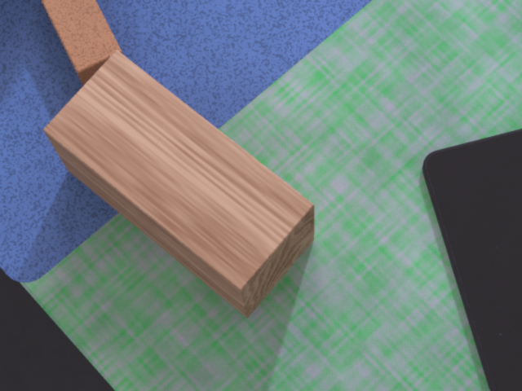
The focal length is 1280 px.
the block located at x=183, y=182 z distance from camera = 27 in
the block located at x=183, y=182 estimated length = 6 in
